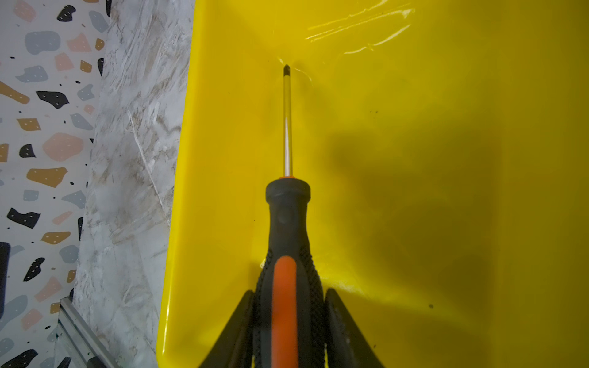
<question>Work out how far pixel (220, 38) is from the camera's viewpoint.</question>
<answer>13.9 cm.</answer>
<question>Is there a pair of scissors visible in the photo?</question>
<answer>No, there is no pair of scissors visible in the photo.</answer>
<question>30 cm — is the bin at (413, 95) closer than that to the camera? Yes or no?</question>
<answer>Yes.</answer>
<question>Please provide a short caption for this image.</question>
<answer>A screwdriver above a yellow tray</answer>
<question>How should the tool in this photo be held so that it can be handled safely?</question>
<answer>It should be held firmly by its handle, with the pointed tip kept away from people.</answer>
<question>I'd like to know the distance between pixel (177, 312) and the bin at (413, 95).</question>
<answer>19.2 cm.</answer>
